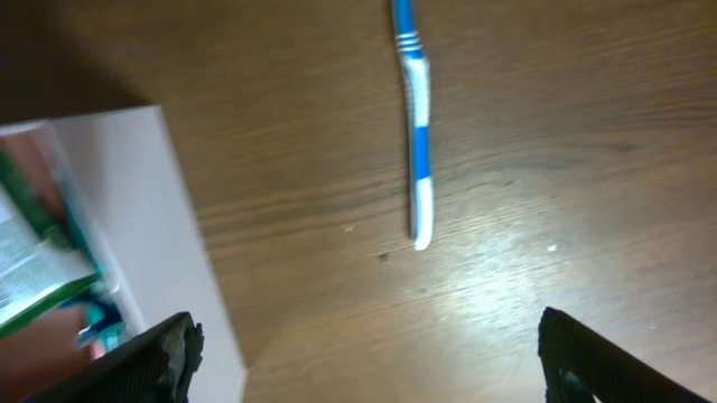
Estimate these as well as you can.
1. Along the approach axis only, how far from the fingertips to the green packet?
It's 0.069 m.
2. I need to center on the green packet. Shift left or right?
Looks like left.
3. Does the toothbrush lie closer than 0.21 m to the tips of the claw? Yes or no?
Yes.
